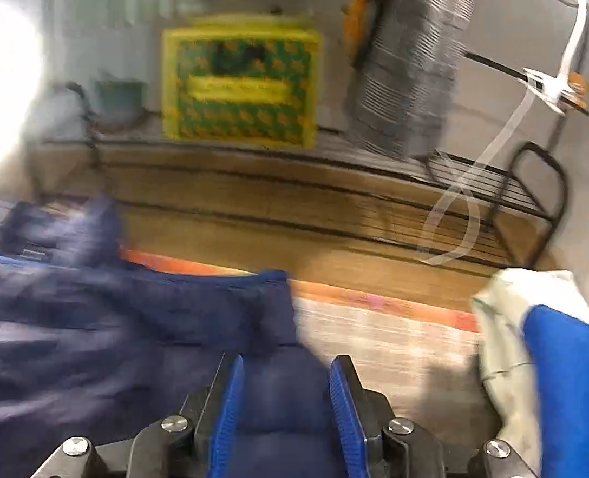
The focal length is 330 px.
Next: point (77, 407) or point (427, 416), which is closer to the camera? point (77, 407)
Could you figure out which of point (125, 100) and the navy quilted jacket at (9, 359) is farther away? point (125, 100)
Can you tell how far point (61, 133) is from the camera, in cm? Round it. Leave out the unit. 81
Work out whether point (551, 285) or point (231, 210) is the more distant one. point (231, 210)
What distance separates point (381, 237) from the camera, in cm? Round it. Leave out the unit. 93
